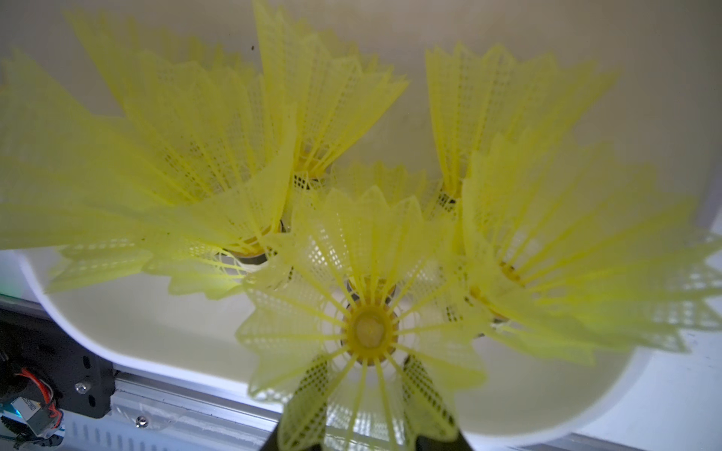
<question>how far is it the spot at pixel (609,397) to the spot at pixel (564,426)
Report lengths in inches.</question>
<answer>0.7 inches</answer>
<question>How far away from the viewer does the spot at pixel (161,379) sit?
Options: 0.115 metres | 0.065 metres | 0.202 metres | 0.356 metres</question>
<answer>0.202 metres</answer>
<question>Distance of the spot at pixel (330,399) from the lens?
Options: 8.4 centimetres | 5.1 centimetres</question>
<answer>8.4 centimetres</answer>
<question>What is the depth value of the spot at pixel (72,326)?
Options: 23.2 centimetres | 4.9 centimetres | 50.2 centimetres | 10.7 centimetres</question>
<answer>10.7 centimetres</answer>
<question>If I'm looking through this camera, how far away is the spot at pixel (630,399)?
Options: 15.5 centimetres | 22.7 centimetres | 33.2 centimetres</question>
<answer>15.5 centimetres</answer>
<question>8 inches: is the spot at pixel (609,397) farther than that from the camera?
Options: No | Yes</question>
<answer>No</answer>
